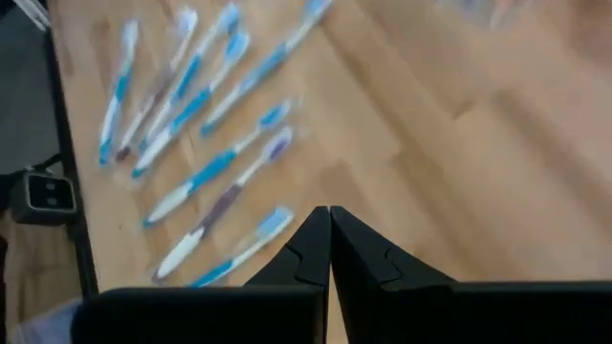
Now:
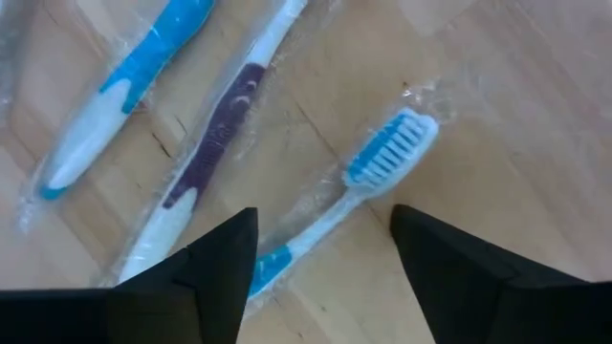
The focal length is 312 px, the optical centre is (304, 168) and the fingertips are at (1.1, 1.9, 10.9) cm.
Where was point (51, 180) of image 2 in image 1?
[152, 217]
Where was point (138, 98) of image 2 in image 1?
[194, 191]
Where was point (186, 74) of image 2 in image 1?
[213, 184]
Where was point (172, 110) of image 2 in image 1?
[204, 196]
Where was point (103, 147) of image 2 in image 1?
[173, 208]
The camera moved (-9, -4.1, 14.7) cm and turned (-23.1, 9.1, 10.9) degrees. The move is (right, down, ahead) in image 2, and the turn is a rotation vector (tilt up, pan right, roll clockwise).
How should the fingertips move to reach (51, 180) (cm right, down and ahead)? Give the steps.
In image 1: (152, 217)
Lens distortion: small
Corrected for the turn = (152, 217) rotated by (23.1, -9.1, -10.9) degrees = (86, 125)
Shift in y = 125 - 180 = -55 px
Pixels from centre = 125 - 168 = -43 px
Depth = (focal length * move down - pixels from centre * move ahead) / shift = (312 * (-4.1) - (-43) * 14.7) / (-55) = (-1279.2 - (-632.1)) / (-55) = -647.1 / (-55) = 11.8 cm
Right of the camera = (x - centre x) * depth / focal length = (51 - 304) * 11.8 / 312 = -9.6 cm
Down from the camera = (y - centre y) * depth / focal length = (180 - 168) * 11.8 / 312 = 0.5 cm
Offset = (right, down, depth) - fingertips = (-9.6, 0.5, 11.8) - (1.1, 1.9, 10.9) = (-10.7, -1.4, 0.9) cm
Between the fingers? no
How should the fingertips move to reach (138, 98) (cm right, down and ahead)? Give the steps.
In image 1: (194, 191)
Lens distortion: small
Corrected for the turn = (194, 191) rotated by (23.1, -9.1, -10.9) degrees = (123, 88)
Shift in x = 123 - 138 = -15 px
Pixels from centre = 123 - 304 = -181 px
Depth = (focal length * move right - pixels from centre * move ahead) / shift = (312 * (-9) - (-181) * 14.7) / (-15) = (-2808 - (-2660.7)) / (-15) = -147.3 / (-15) = 9.8 cm
Right of the camera = (x - centre x) * depth / focal length = (138 - 304) * 9.8 / 312 = -5.2 cm
Down from the camera = (y - centre y) * depth / focal length = (98 - 168) * 9.8 / 312 = -2.2 cm
Offset = (right, down, depth) - fingertips = (-5.2, -2.2, 9.8) - (1.1, 1.9, 10.9) = (-6.3, -4.1, -1.1) cm
Between the fingers? no
